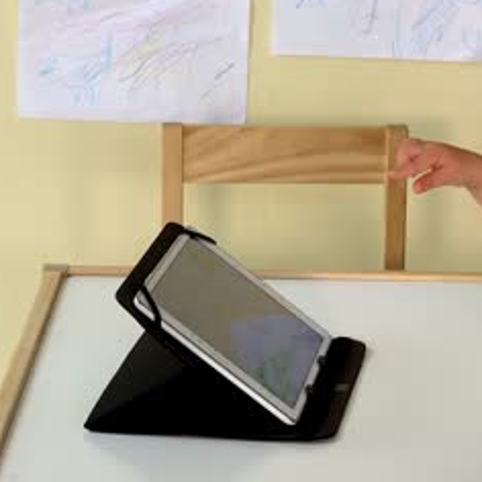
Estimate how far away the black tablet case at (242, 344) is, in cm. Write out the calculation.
Endpoints: (85, 427), (366, 346)
Physical span: about 25.4 cm
Span in pixels = sqrt((366 - 85)^2 + (427 - 346)^2) = 292 px
Focal length: about 1430 px
Depth = focal length * physical span / span in pixels = 1430 * 25.4 / 292 = 124.4 cm
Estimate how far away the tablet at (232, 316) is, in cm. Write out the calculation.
Endpoints: (157, 262), (314, 382)
Physical span: about 18.0 cm
Span in pixels = sqrt((314 - 157)^2 + (382 - 262)^2) = 198 px
Depth = focal length * physical span / span in pixels = 1430 * 18.0 / 198 = 130.0 cm
